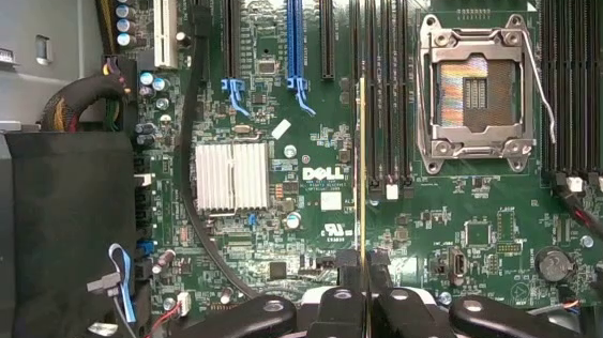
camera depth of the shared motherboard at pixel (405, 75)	10.8 inches
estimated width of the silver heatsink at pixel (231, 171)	1.7 inches
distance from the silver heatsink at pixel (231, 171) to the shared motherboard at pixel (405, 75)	5.0 inches
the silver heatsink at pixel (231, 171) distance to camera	10.6 inches
